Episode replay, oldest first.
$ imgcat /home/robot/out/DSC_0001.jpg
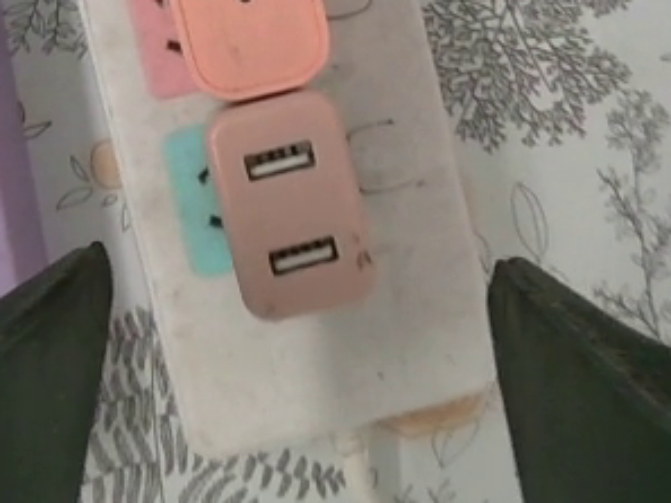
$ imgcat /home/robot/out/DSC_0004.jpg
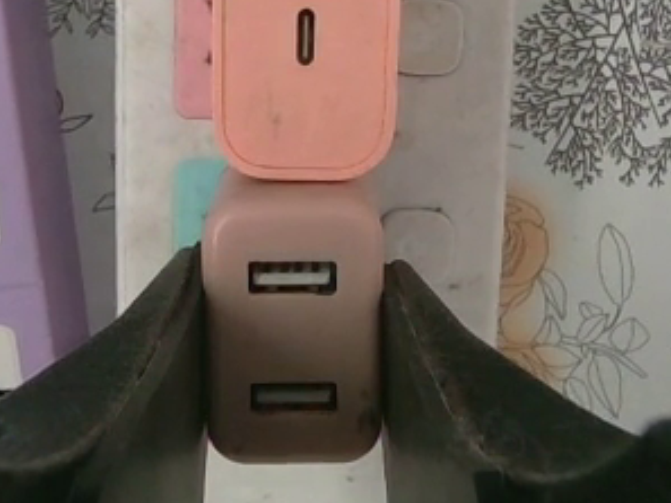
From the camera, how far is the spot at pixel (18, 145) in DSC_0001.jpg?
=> The spot at pixel (18, 145) in DSC_0001.jpg has a depth from the camera of 22.1 cm.
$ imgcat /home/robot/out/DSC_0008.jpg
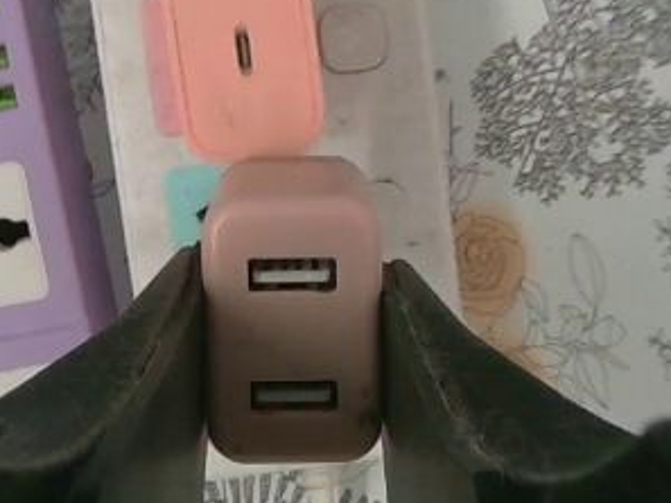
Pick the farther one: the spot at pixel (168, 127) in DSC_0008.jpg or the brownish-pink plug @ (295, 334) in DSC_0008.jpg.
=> Depth comparison of the spot at pixel (168, 127) in DSC_0008.jpg and the brownish-pink plug @ (295, 334) in DSC_0008.jpg: the farther is the spot at pixel (168, 127) in DSC_0008.jpg.
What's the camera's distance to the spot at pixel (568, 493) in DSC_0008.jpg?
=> By my estimate, the spot at pixel (568, 493) in DSC_0008.jpg is 4.6 cm from the camera.
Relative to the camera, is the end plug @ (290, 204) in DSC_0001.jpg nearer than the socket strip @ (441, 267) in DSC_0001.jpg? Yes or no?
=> yes
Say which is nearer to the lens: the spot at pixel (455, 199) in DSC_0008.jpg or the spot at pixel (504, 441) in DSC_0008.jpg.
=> Depth-wise, of the spot at pixel (455, 199) in DSC_0008.jpg and the spot at pixel (504, 441) in DSC_0008.jpg, the nearer is the spot at pixel (504, 441) in DSC_0008.jpg.
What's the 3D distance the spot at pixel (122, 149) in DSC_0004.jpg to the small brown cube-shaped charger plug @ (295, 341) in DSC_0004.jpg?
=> The small brown cube-shaped charger plug @ (295, 341) in DSC_0004.jpg lies at a distance from the spot at pixel (122, 149) in DSC_0004.jpg of about 6.7 cm.
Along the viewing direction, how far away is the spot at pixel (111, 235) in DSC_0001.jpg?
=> Looking through the camera, the spot at pixel (111, 235) in DSC_0001.jpg is about 23.4 cm away.
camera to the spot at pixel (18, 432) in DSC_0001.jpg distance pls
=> In camera coordinates, the spot at pixel (18, 432) in DSC_0001.jpg has a depth of 10.4 cm.
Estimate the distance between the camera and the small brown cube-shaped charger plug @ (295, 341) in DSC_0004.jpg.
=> The small brown cube-shaped charger plug @ (295, 341) in DSC_0004.jpg has a depth from the camera of 12.9 cm.
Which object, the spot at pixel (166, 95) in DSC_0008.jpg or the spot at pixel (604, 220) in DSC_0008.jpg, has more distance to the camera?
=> Of the spot at pixel (166, 95) in DSC_0008.jpg and the spot at pixel (604, 220) in DSC_0008.jpg, the one sitting further away is the spot at pixel (604, 220) in DSC_0008.jpg.
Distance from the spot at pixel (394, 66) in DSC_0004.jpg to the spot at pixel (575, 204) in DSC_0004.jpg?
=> The real-world distance between the spot at pixel (575, 204) in DSC_0004.jpg and the spot at pixel (394, 66) in DSC_0004.jpg is approximately 10.5 cm.
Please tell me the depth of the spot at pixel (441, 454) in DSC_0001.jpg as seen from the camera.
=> The range from the camera to the spot at pixel (441, 454) in DSC_0001.jpg is 25.1 cm.
